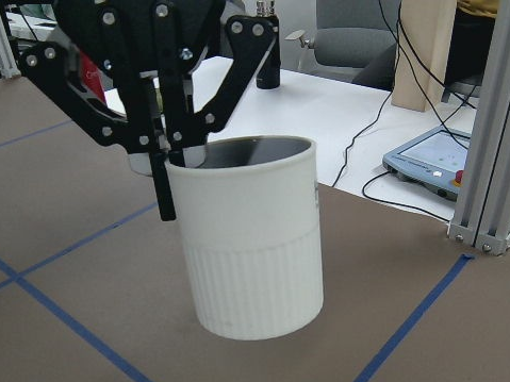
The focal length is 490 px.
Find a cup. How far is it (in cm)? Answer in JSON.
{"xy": [247, 206], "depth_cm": 28.2}
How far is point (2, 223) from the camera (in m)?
0.681
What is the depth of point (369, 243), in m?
0.606
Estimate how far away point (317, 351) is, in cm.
46.9
